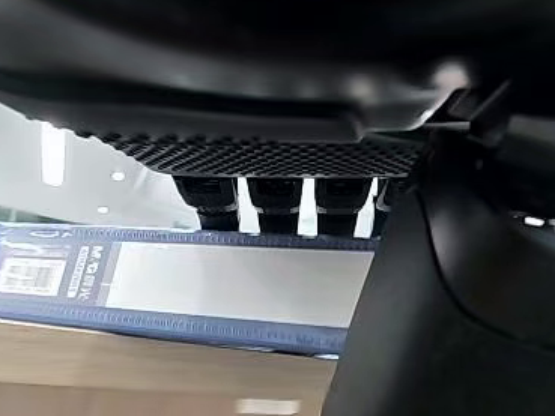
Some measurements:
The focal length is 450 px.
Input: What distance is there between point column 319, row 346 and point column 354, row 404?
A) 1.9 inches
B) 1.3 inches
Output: A) 1.9 inches
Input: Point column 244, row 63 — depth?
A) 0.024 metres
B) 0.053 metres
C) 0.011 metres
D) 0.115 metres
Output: B) 0.053 metres
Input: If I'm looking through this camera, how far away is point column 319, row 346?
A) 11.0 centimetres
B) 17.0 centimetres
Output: A) 11.0 centimetres
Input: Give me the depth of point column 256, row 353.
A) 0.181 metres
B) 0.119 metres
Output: B) 0.119 metres
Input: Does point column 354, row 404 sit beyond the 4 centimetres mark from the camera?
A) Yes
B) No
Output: A) Yes
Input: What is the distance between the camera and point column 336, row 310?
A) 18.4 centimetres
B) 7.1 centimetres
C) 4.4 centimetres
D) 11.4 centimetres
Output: D) 11.4 centimetres
